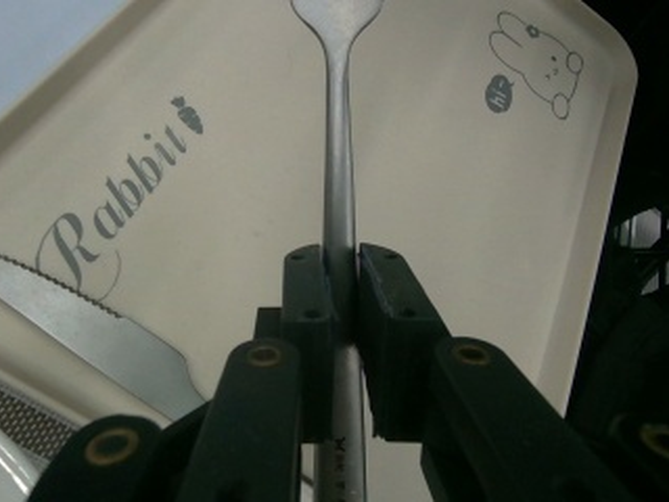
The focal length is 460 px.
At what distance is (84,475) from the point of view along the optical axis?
4.3 centimetres

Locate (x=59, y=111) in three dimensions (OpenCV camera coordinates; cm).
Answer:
(-11.3, -5.7, 17.8)

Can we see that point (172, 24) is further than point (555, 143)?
No

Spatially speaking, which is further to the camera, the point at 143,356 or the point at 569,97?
the point at 569,97

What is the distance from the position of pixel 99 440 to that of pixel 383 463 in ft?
0.54

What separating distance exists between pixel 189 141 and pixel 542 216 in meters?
0.20

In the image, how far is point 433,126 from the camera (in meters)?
0.26

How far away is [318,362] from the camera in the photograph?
0.07 m

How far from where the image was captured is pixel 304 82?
0.764 ft

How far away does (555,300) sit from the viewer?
0.840 ft

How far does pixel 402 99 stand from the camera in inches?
10.08

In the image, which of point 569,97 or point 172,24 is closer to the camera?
point 172,24

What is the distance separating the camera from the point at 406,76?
0.863 ft

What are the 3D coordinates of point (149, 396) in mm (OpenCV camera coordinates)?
(-68, 53, 161)

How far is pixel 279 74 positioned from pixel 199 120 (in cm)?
5.1

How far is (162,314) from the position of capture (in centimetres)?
17.2

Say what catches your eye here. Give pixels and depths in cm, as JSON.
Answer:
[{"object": "knife", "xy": [57, 314], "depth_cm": 15.6}]

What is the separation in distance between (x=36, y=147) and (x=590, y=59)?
35.5 cm
